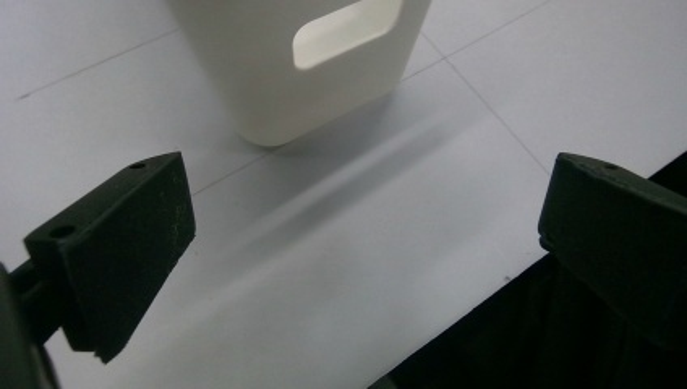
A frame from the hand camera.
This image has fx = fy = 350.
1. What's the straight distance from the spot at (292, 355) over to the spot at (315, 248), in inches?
1.7
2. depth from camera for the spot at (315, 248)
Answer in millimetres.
153
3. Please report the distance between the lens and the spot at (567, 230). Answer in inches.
3.1
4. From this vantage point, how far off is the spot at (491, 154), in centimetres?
17.1
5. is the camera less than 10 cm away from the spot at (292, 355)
No
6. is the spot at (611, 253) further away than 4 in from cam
No
